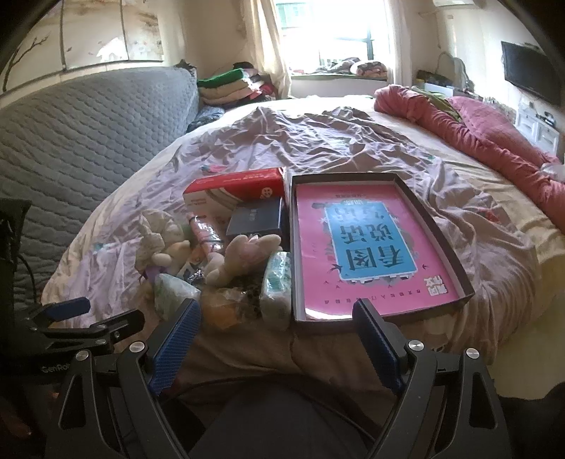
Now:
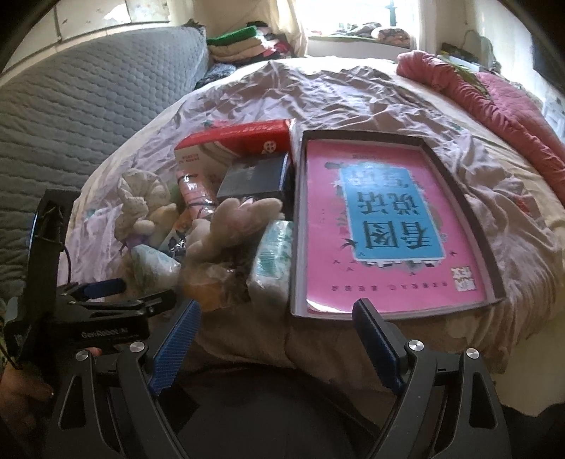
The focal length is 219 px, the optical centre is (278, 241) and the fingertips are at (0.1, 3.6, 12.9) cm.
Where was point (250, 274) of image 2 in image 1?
[261, 291]
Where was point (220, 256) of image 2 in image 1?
[233, 283]
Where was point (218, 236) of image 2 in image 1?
[232, 265]
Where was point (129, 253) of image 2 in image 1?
[150, 281]
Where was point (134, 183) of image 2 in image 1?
[152, 221]
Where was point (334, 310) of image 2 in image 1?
[329, 318]
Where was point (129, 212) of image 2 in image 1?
[149, 246]
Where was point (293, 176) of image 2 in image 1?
[287, 216]
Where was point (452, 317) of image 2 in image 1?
[428, 317]
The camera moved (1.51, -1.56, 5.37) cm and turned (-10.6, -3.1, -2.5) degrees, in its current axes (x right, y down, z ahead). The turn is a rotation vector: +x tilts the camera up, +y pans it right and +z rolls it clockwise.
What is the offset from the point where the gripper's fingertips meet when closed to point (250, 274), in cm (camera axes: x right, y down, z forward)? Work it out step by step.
Same point in image 1: (261, 291)
Lens distortion: small
With the camera's turn undone = (261, 291) rotated by (10.6, 3.1, 2.5) degrees = (272, 249)
Disparity in y = 249 - 274 = -25 px
Pixels from centre = 249 - 241 = 8 px
Depth = (focal length × move down - pixels from centre × move ahead) / disparity = (219 × (-1.56) - 8 × 5.37) / (-25) = (-341.64 - 42.96) / (-25) = -384.6 / (-25) = 15.4 cm
Right of the camera = (x - centre x) × depth / focal length = (250 - 278) × 15.4 / 219 = -2.0 cm
Down from the camera = (y - centre y) × depth / focal length = (274 - 241) × 15.4 / 219 = 2.3 cm
From the fingertips = (right, down, depth) - fingertips = (-2.0, 2.3, 15.4) - (0.1, 3.6, 12.9) = (-2.1, -1.3, 2.5) cm
Between the fingers? no
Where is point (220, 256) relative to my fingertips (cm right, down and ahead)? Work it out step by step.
Same point in image 1: (233, 283)
Lens distortion: small
With the camera's turn undone = (233, 283) rotated by (10.6, 3.1, 2.5) degrees = (245, 240)
Disparity in x = 245 - 220 = 25 px
Pixels from centre = 245 - 278 = -33 px
Depth = (focal length × move right - pixels from centre × move ahead) / disparity = (219 × 1.51 - (-33) × 5.37) / 25 = (330.69 - (-177.21)) / 25 = 507.9 / 25 = 20.3 cm
Right of the camera ≈ -5.5 cm
Down from the camera ≈ 1.5 cm
From the fingertips = (right, down, depth) - fingertips = (-5.5, 1.5, 20.3) - (0.1, 3.6, 12.9) = (-5.6, -2.1, 7.4) cm
Between the fingers? no
